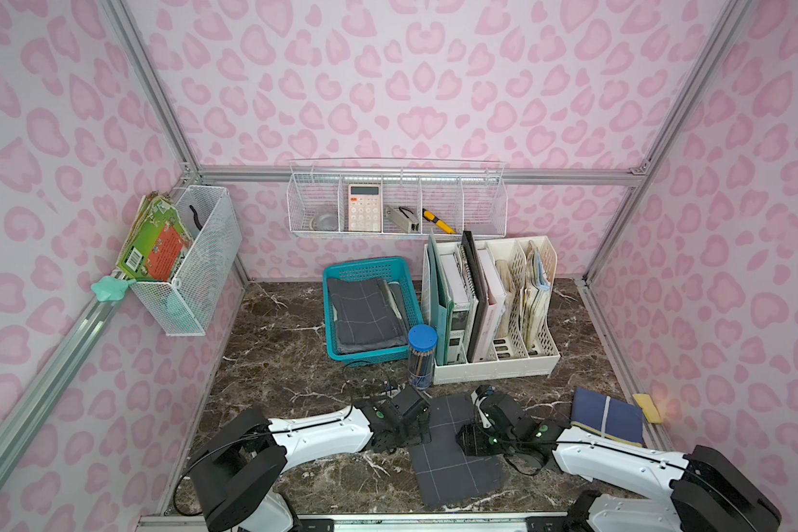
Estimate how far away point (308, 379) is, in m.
1.00
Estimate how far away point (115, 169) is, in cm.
72.5
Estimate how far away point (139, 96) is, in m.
0.78
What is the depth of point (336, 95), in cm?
84.7
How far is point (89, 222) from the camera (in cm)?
67.0
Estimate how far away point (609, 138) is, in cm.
91.6
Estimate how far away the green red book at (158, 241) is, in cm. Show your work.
Physical span ≈ 17.0 cm
Opposite edges: (144, 280), (173, 202)
Span in pixels = sqrt((173 - 144)^2 + (280 - 202)^2) = 83 px
Focal length ≈ 360 px
Depth = focal length * physical span / span in pixels = 360 * 17.0 / 83 = 73.7 cm
